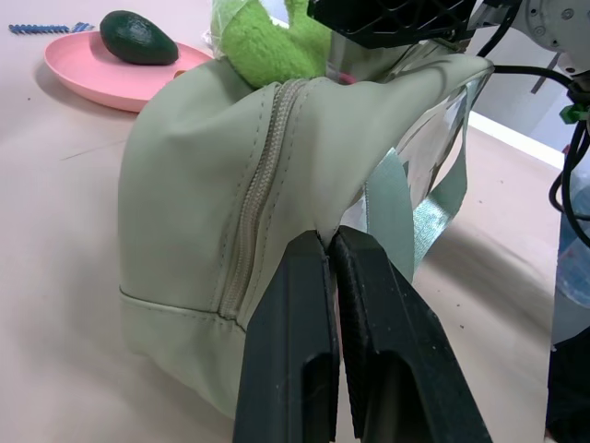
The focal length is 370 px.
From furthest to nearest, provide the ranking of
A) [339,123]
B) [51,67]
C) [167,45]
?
[167,45], [51,67], [339,123]

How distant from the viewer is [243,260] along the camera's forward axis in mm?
130

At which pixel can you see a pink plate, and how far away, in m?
(101, 77), 0.401 m

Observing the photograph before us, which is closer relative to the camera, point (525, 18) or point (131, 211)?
point (131, 211)

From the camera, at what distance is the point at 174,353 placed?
0.463ft

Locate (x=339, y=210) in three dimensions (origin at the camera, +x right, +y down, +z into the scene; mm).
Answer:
(12, -3, 101)

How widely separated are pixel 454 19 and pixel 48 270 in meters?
0.255

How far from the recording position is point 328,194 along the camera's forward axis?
0.105 m

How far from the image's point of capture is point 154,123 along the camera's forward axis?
0.415 feet

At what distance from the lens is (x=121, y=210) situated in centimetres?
13.4

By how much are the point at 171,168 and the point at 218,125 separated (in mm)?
23

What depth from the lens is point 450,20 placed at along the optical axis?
0.151 metres

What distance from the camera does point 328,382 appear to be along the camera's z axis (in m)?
0.061

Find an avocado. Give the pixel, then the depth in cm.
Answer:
(138, 36), 42.1 cm

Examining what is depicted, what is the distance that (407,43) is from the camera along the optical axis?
153 millimetres

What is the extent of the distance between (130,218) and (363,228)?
84 mm

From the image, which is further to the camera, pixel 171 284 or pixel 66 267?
pixel 66 267

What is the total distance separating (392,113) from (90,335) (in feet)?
0.622

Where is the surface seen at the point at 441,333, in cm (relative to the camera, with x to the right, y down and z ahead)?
(2.5, 2.0, 6.3)
